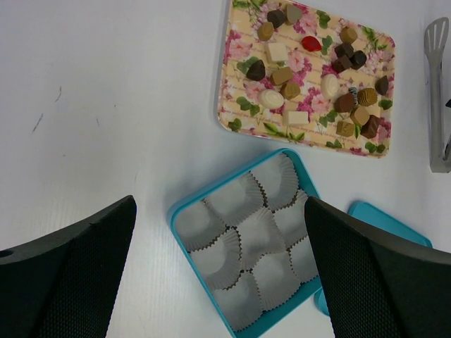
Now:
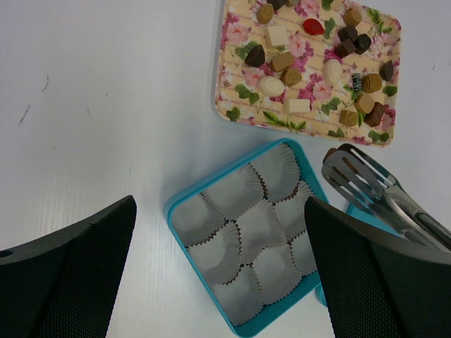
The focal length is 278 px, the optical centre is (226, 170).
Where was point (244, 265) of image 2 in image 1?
[244, 270]
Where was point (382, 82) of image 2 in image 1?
[378, 95]
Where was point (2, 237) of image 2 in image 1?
[12, 240]
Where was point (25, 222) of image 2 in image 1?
[34, 226]
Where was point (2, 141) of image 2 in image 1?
[16, 148]
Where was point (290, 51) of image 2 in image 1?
[289, 66]
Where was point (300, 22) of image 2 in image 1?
[299, 39]
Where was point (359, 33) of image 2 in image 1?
[354, 50]
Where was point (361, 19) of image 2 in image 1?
[357, 37]
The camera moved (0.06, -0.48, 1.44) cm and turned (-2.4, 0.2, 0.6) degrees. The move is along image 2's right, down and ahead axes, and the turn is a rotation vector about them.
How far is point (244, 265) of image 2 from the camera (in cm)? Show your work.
Same point in image 1: (244, 270)
Lens distortion: small
Without the rotation = (244, 270) rotated by (2.4, -0.2, -0.6) degrees = (244, 257)
Disparity in y = 257 - 265 = -8 px, too small to triangulate
Depth ~ 34.3 cm
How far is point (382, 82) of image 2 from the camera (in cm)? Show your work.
Same point in image 1: (378, 95)
Lens distortion: small
Without the rotation = (378, 95) rotated by (2.4, -0.2, -0.6) degrees = (378, 81)
Disparity in x = 378 - 382 = -4 px, too small to triangulate
Depth ~ 44.4 cm
